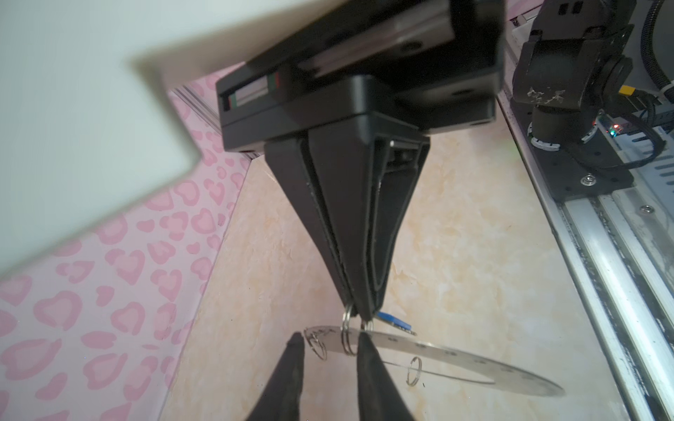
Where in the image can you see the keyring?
(414,372)

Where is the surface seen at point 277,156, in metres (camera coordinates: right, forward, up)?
(-0.018, 0.086, 0.018)

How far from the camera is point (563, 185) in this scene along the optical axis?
0.302 metres

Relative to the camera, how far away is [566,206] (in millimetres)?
298

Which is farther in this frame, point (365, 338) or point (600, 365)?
point (600, 365)

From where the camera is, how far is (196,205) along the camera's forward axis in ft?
2.236

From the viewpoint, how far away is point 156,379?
0.525 meters

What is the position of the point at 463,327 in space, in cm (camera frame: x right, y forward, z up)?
(17.0, 29.4, -13.7)

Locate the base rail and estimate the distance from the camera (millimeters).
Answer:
[601,255], 260 millimeters

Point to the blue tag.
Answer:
[394,320]

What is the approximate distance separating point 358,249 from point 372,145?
3.6cm

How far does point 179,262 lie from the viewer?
613 mm

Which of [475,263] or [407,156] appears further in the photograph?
[475,263]

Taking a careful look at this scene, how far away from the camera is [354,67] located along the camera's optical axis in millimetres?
70

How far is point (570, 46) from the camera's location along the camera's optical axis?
0.747 feet

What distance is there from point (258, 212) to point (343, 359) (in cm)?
43.1

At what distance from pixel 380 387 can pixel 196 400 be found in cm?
56.6

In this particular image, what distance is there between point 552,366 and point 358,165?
0.323m

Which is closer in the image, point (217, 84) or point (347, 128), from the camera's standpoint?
point (347, 128)

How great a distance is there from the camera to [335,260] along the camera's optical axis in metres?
0.095
